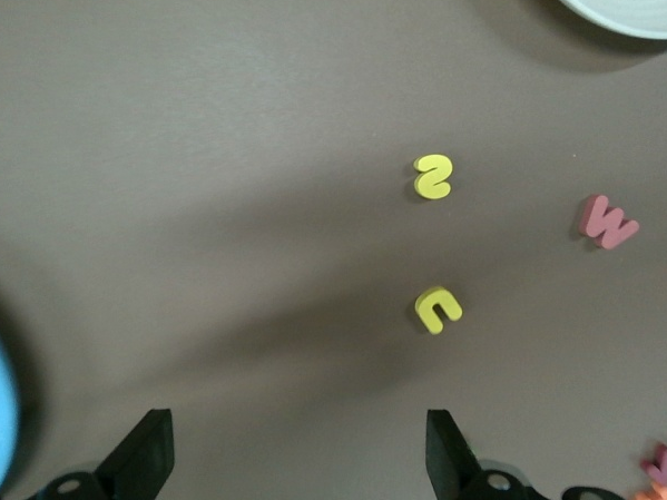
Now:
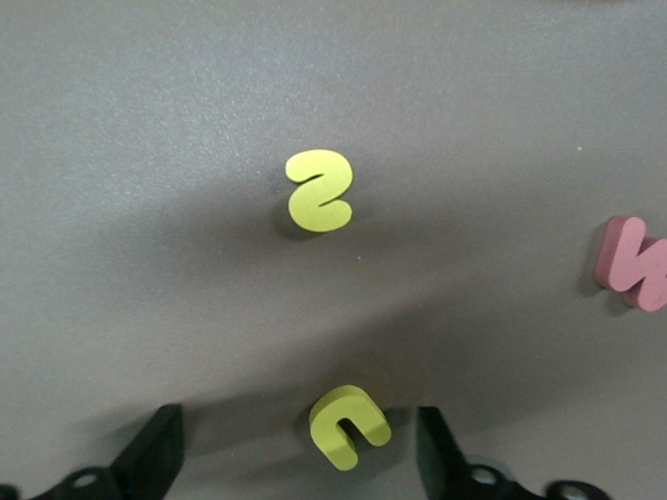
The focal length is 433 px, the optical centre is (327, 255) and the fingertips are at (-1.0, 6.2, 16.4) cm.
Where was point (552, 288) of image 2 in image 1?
[554, 235]
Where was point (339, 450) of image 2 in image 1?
[433, 321]
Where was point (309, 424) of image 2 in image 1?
[416, 306]
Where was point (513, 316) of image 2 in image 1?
[532, 251]
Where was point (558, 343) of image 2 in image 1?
[555, 267]
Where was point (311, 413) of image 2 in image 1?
[417, 300]
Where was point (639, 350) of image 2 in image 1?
[601, 272]
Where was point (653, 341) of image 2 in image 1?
[609, 267]
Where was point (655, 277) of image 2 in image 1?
[612, 229]
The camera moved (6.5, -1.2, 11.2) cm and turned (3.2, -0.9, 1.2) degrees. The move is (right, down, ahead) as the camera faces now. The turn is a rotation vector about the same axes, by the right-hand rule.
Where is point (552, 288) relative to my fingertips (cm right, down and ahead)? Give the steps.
In image 1: (554, 235)
Lens distortion: small
Without the rotation = (554, 235) rotated by (-3.2, 0.9, -1.2) degrees = (562, 254)
Shift in y = 254 - 288 = -34 px
Pixels from centre = 254 - 255 = -1 px
Depth = (focal length × move down - pixels from centre × move ahead) / shift = (433 × (-1.2) - (-1) × 11.2) / (-34) = (-519.6 - (-11.2)) / (-34) = -508.4 / (-34) = 15.0 cm
Right of the camera = (x - centre x) × depth / focal length = (552 - 327) × 15.0 / 433 = 7.8 cm
Down from the camera = (y - centre y) × depth / focal length = (288 - 255) × 15.0 / 433 = 1.1 cm
From the fingertips = (right, down, depth) - fingertips = (7.8, 1.1, 15.0) - (-1.0, 6.2, 16.4) = (8.8, -5.1, -1.4) cm
Between the fingers? no
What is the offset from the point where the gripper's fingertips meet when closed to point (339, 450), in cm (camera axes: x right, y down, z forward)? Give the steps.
In image 1: (433, 321)
Lens distortion: small
Without the rotation = (433, 321) rotated by (-3.2, 0.9, -1.2) degrees = (443, 344)
Shift in y = 344 - 450 = -106 px
Pixels from centre = 344 - 255 = 89 px
Depth = (focal length × move down - pixels from centre × move ahead) / shift = (433 × (-1.2) - 89 × 11.2) / (-106) = (-519.6 - 996.8) / (-106) = -1516.4 / (-106) = 14.3 cm
Right of the camera = (x - centre x) × depth / focal length = (339 - 327) × 14.3 / 433 = 0.4 cm
Down from the camera = (y - centre y) × depth / focal length = (450 - 255) × 14.3 / 433 = 6.4 cm
From the fingertips = (right, down, depth) - fingertips = (0.4, 6.4, 14.3) - (-1.0, 6.2, 16.4) = (1.4, 0.2, -2.1) cm
Between the fingers? yes
